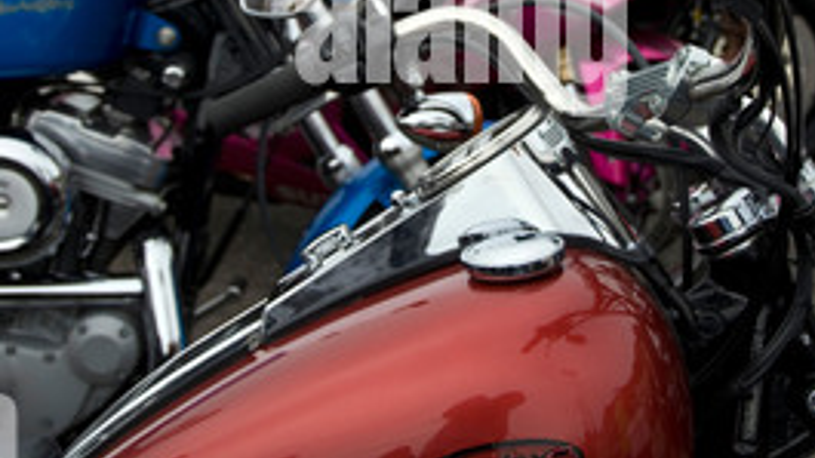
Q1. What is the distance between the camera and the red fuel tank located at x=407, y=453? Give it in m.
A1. around 1.66 m

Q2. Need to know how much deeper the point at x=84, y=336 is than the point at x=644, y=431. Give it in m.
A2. around 0.60 m

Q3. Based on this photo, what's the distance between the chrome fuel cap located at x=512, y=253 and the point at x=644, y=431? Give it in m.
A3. around 0.18 m

